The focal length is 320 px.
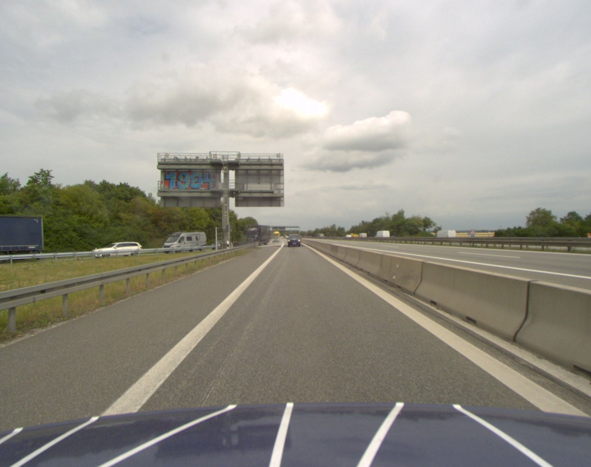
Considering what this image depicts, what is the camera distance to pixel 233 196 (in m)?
36.9

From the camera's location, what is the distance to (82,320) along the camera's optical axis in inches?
280

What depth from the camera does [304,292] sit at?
369 inches

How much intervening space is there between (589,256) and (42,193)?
1835 inches

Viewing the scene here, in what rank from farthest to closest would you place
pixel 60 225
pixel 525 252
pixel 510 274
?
pixel 60 225 > pixel 525 252 > pixel 510 274

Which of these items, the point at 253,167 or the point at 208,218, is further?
the point at 208,218

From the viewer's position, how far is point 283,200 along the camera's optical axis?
3861 cm

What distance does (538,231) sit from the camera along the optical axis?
76479 mm

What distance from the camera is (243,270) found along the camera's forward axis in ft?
51.9

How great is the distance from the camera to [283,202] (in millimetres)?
38666

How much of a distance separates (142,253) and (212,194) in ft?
32.3

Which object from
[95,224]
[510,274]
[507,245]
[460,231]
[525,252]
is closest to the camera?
[510,274]

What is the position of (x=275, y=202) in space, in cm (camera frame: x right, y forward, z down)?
(-251, 3859, -367)

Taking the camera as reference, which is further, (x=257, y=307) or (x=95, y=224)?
(x=95, y=224)

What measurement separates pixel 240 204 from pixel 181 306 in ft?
102

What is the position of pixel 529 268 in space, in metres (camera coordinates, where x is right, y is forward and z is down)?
(9.75, 13.74, 1.48)

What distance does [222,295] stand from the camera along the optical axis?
9.37 meters

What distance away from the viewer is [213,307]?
7.74 meters

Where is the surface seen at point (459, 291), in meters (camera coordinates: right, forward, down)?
(2.98, 5.98, 1.07)

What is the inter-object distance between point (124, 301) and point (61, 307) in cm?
149

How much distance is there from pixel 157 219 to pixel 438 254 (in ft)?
136

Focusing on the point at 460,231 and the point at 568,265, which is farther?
the point at 460,231

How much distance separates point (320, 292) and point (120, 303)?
5610mm
